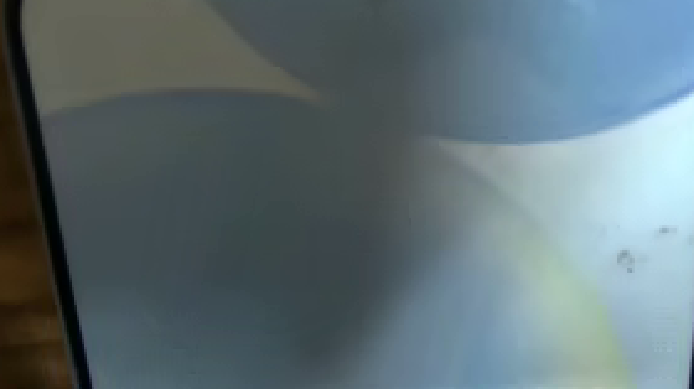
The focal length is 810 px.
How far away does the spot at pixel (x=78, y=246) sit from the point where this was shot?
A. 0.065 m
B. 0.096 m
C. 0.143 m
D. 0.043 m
B. 0.096 m

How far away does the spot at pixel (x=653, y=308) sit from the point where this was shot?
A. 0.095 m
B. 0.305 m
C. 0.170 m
A. 0.095 m

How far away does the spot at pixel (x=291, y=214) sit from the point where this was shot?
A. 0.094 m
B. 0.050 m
A. 0.094 m

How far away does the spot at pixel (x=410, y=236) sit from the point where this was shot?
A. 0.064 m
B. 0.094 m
B. 0.094 m

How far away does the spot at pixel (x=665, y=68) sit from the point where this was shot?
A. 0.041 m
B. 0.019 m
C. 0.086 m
C. 0.086 m

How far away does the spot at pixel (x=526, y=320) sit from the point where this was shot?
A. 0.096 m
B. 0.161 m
A. 0.096 m

